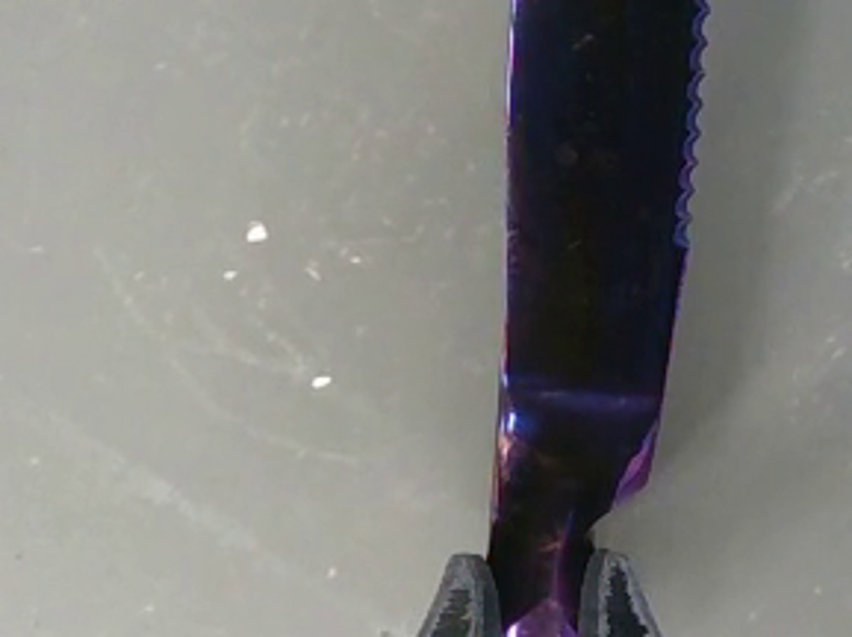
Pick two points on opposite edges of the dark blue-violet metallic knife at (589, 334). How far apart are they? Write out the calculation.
Physical size: about 1.8 cm
Edges: (504, 330), (669, 339)
Size in pixels = sqrt((669 - 504)^2 + (339 - 330)^2) = 165 px
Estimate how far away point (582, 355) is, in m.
0.125
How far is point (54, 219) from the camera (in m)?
0.148
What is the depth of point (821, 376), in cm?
14.9
